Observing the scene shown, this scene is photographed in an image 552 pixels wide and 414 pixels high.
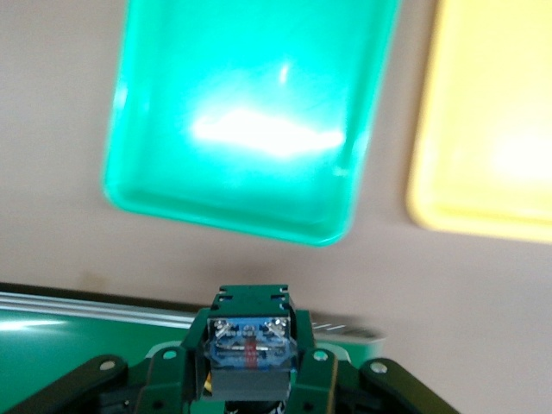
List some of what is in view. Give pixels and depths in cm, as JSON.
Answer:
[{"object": "green tray", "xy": [250, 120], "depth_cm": 35.2}]

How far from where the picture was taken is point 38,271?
363 millimetres

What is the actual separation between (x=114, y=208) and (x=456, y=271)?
0.392 m

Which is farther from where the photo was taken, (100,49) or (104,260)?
(104,260)

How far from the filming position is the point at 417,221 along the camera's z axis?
375 millimetres

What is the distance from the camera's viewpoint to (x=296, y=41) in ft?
1.129

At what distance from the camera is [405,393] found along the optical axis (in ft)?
0.314

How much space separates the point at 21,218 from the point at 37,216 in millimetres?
18

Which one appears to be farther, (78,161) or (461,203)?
(461,203)

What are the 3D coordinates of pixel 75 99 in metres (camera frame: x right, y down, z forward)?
(-0.209, -0.112, 0.342)

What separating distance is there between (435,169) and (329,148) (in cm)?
12.0

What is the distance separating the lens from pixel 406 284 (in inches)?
15.16

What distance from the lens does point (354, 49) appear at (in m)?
0.347

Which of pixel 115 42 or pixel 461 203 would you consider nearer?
pixel 115 42

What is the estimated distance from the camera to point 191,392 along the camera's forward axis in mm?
120

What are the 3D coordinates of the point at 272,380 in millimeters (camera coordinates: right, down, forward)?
(-2, 68, 132)

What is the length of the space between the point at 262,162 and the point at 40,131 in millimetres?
234

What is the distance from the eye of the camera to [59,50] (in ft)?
1.099
